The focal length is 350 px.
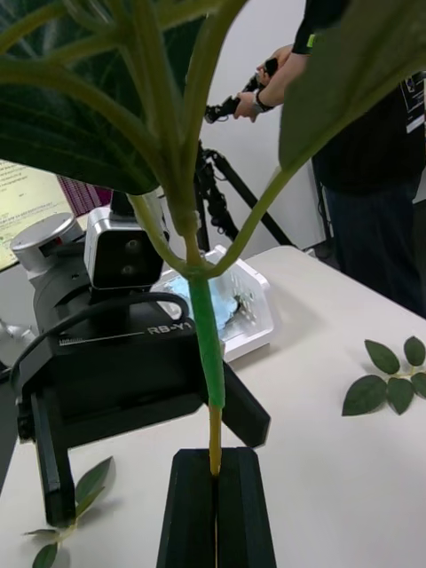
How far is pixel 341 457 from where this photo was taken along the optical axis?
41.4cm

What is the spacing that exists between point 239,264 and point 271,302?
119mm

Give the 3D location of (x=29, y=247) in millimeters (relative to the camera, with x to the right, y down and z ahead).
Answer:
(-160, -34, 311)

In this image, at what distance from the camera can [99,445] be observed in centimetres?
55.2

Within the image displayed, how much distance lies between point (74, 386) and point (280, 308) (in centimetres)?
58.0

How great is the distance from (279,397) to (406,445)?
0.176m

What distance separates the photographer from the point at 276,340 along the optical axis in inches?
25.26

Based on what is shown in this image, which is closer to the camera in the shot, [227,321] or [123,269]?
[123,269]

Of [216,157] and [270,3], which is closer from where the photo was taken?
[216,157]

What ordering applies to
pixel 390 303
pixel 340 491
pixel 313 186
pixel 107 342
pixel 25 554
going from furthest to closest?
1. pixel 313 186
2. pixel 390 303
3. pixel 25 554
4. pixel 340 491
5. pixel 107 342

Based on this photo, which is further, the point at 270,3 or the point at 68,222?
the point at 270,3

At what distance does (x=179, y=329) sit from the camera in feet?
0.722

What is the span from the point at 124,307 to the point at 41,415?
8.3 cm

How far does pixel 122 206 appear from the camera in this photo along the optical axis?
19.1 cm

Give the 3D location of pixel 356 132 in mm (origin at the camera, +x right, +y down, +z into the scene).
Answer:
(394, -408, 924)

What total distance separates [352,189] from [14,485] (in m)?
1.064

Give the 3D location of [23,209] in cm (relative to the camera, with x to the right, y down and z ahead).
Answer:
(-89.2, -36.4, 167.0)

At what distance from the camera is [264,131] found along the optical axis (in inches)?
84.67

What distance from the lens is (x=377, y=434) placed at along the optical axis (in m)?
0.424

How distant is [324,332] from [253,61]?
1.835 meters

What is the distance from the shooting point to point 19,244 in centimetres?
32.0

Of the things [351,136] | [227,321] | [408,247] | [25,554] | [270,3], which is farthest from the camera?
[270,3]

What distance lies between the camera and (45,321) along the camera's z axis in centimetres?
24.0
